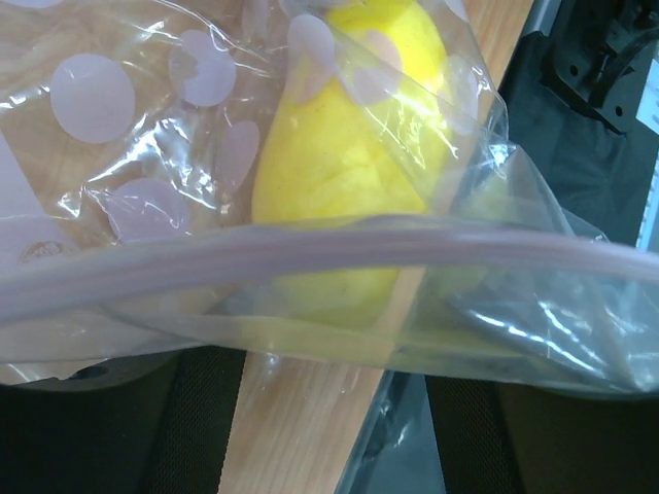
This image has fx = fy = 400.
Estimate the camera's range to the bag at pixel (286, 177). Tell me briefly.
About 12.0 cm from the camera.
Give me the side offset to the bag, measured from the fingertips. Tell me briefly.
About 1.4 cm left, I think.
